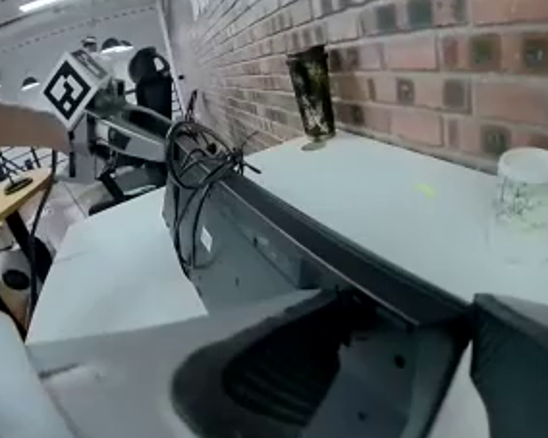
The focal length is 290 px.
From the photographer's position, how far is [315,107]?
57.7 cm

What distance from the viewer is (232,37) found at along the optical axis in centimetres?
125.5

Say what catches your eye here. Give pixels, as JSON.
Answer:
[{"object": "keyboard", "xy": [249, 236]}]

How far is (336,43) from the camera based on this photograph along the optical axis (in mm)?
526

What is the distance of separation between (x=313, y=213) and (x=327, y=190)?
0.195ft

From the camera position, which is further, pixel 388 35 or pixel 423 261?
pixel 388 35

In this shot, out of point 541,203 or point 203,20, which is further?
point 203,20

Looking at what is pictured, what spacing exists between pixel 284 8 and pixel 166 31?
4712 millimetres

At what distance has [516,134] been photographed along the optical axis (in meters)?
0.251

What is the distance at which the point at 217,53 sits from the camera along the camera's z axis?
5.480 ft

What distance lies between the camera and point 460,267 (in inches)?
8.84

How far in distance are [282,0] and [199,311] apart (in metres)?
0.754

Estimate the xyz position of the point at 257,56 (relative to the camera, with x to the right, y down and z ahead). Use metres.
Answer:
(-0.097, -0.583, 1.022)

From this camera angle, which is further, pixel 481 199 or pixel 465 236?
pixel 481 199

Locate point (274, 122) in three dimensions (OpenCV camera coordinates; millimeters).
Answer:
(-10, -359, 1108)

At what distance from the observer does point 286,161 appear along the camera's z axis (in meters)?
0.578

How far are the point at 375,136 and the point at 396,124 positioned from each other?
0.078m

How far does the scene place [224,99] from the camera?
1922 millimetres
